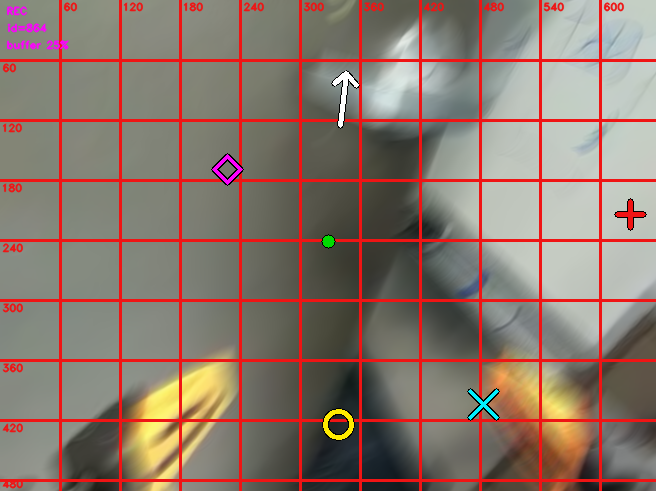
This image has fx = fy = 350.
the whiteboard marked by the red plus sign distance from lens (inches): 18.9
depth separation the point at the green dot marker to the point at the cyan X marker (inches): 19.3
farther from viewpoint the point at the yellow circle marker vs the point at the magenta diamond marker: point at the yellow circle marker
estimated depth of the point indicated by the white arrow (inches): 9.2
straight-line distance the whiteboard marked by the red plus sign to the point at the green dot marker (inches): 17.9
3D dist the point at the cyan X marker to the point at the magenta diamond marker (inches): 36.1
